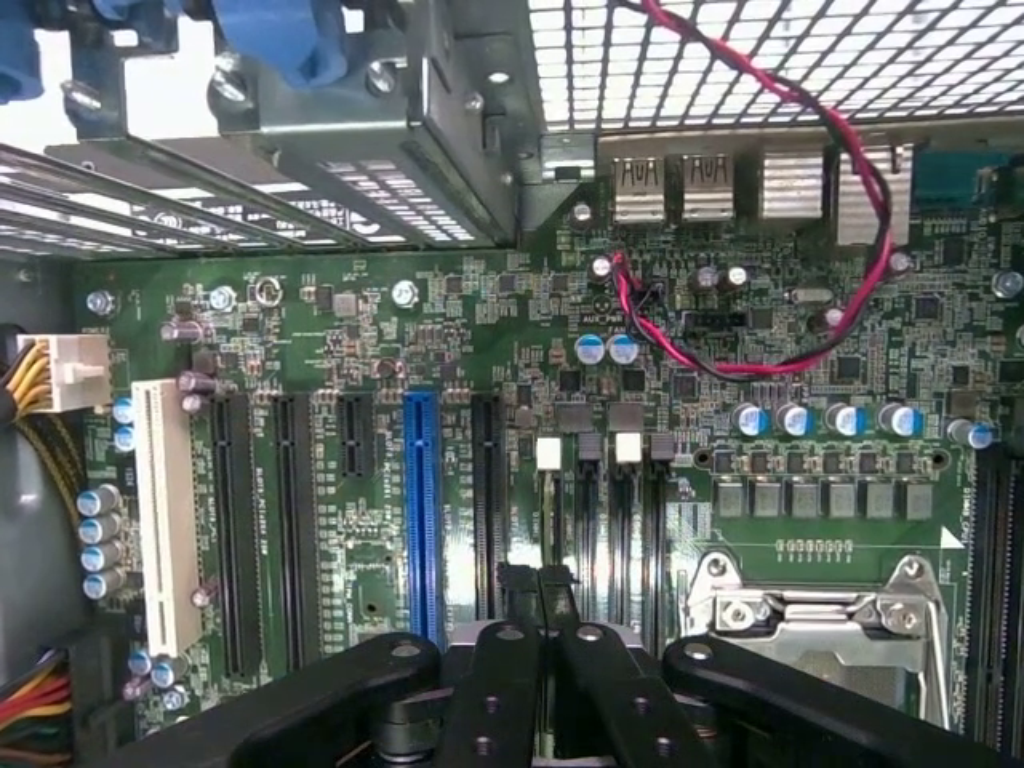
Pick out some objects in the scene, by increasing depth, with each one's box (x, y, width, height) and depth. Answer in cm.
blue plastic part: [213, 0, 136, 90]; 7.0 cm
blue silver capacitor: [947, 419, 48, 31]; 17.1 cm
blue silver capacitor: [877, 403, 48, 35]; 17.3 cm
blue silver capacitor: [824, 403, 43, 34]; 17.5 cm
blue silver capacitor: [774, 403, 39, 35]; 17.6 cm
blue silver capacitor: [731, 403, 39, 34]; 17.7 cm
blue silver capacitor: [606, 334, 32, 31]; 17.7 cm
blue silver capacitor: [574, 334, 31, 31]; 17.9 cm
black expansion slot: [965, 446, 59, 312]; 18.2 cm
blue expansion slot: [403, 392, 40, 253]; 18.6 cm
white power connector: [18, 334, 94, 79]; 18.7 cm
black RAM slot: [338, 394, 38, 84]; 18.8 cm
white PCI slot: [131, 379, 71, 277]; 18.9 cm
black RAM slot: [470, 395, 37, 224]; 19.0 cm
blue silver capacitor: [114, 426, 22, 28]; 19.6 cm
green motherboard: [75, 186, 949, 545]; 19.6 cm
black expansion slot: [274, 394, 46, 278]; 20.0 cm
black RAM slot: [211, 395, 51, 283]; 20.1 cm
blue silver capacitor: [75, 483, 47, 34]; 20.2 cm

